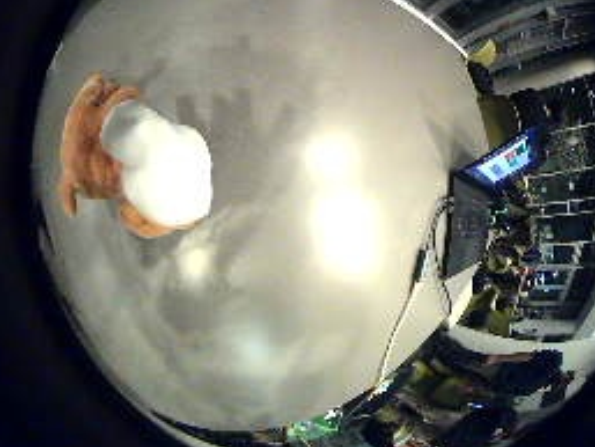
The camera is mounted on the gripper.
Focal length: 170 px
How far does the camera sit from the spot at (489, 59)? 411 mm
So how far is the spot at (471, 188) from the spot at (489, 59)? 1876 mm
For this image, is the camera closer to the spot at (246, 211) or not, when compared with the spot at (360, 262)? yes
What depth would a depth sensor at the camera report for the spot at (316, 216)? 212 mm
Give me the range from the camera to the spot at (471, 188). 315 mm
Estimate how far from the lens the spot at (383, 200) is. 240 mm
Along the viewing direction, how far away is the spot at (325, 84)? 187 mm
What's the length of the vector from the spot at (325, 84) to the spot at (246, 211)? 195 mm
